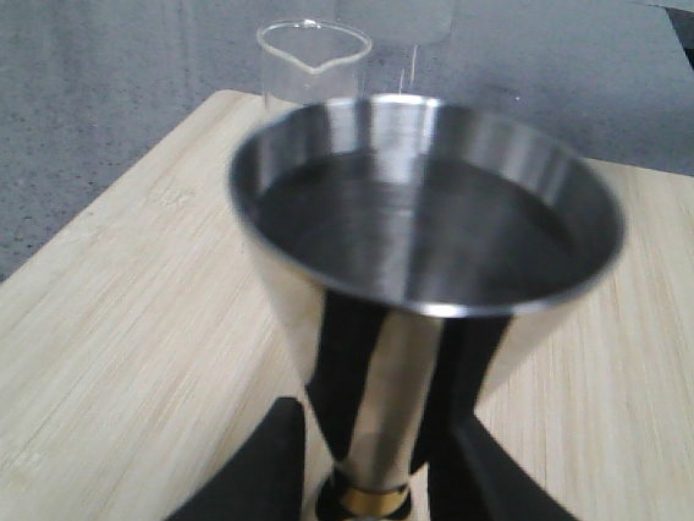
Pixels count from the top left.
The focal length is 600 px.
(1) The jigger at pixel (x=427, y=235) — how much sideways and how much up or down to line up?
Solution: 0.009 m to the right, 0.043 m up
